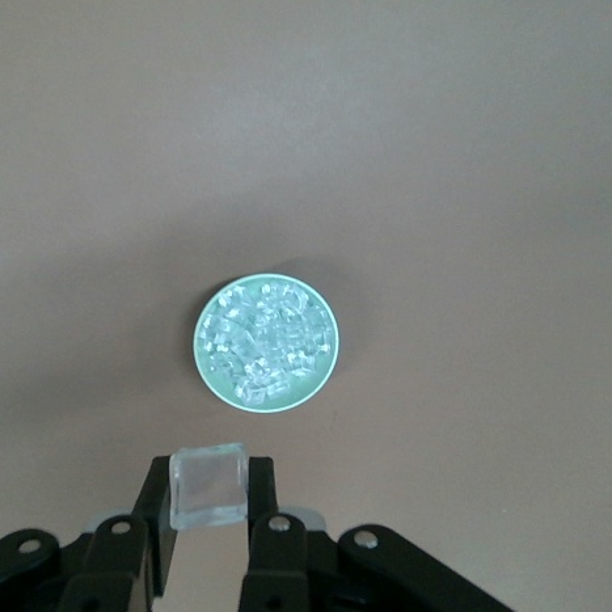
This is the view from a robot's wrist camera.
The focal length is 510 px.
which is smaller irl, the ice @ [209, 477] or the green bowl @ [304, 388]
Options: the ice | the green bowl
the ice
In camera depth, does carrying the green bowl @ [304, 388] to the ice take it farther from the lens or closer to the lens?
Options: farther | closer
closer
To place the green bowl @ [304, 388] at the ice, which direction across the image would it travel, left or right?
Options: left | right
left
